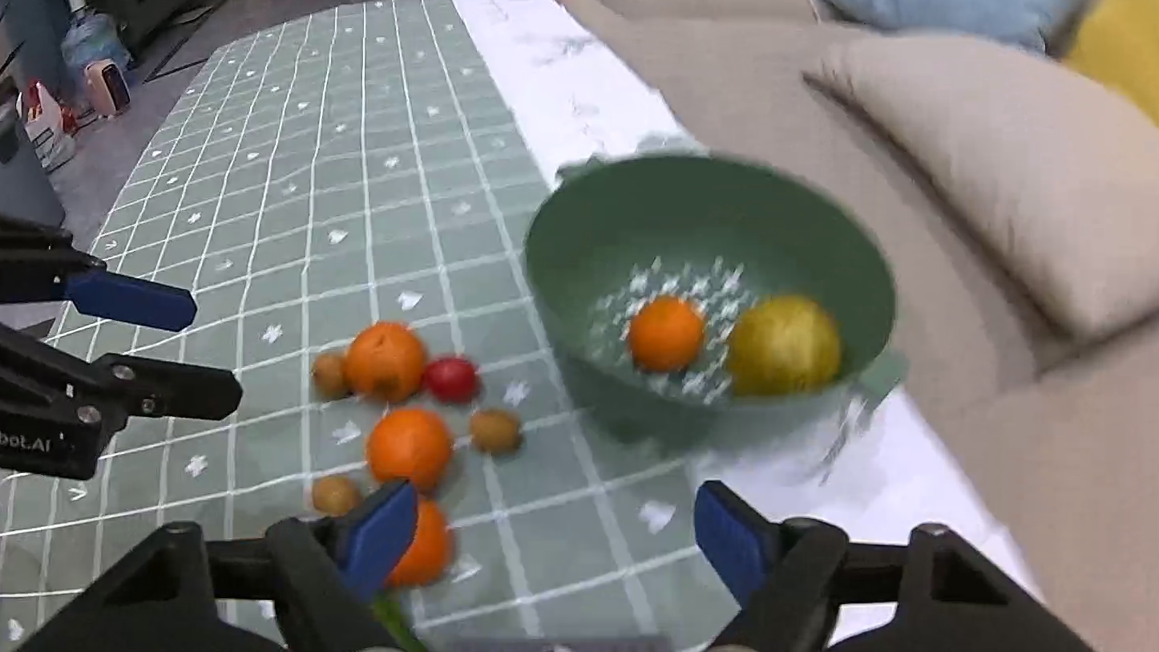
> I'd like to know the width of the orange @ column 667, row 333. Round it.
0.04 metres
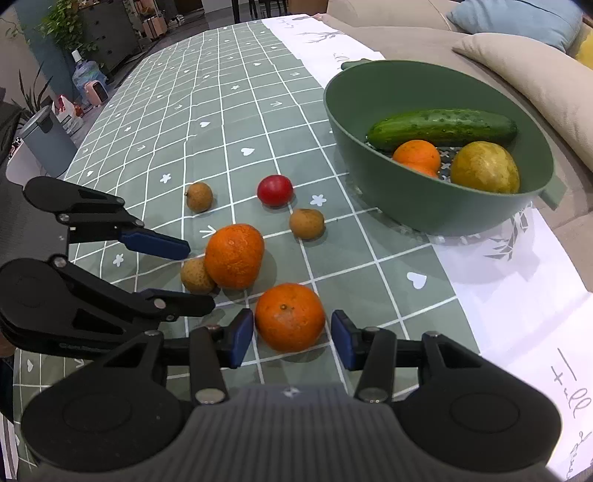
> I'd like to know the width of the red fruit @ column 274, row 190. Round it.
0.03 metres
